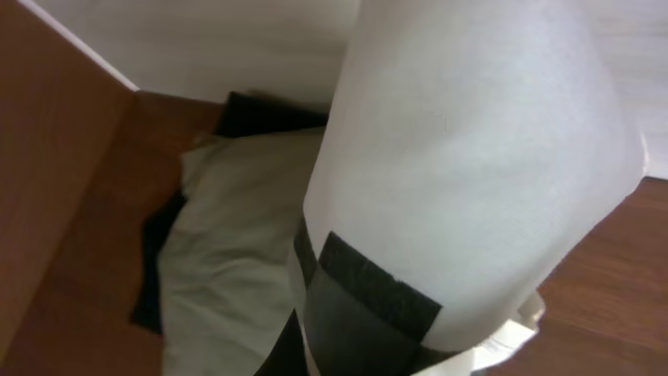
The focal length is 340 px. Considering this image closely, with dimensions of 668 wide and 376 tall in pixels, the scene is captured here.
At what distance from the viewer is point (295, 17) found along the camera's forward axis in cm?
24.7

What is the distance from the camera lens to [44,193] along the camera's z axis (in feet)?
1.252

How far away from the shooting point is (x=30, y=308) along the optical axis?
0.391m

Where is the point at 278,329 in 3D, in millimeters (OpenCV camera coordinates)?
(-48, 118, 284)

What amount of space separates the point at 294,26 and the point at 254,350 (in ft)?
0.864

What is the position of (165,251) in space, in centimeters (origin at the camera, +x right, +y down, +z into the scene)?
(-15.8, 5.8, 31.5)

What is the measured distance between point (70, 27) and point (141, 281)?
28.8 cm

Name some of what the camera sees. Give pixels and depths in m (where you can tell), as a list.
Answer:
- white shirt (471, 157)
- white wall (209, 42): 0.312 m

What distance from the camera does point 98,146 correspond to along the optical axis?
0.431m

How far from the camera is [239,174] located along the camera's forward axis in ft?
1.056

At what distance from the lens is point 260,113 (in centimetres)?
38.4

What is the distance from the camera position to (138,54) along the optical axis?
37.6cm

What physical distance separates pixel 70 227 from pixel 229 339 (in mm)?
282

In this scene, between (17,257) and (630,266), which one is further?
(17,257)

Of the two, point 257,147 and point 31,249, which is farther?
point 31,249

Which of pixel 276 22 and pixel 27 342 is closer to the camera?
pixel 276 22

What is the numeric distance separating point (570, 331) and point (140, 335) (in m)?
0.417

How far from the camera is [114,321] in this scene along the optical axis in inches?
14.47
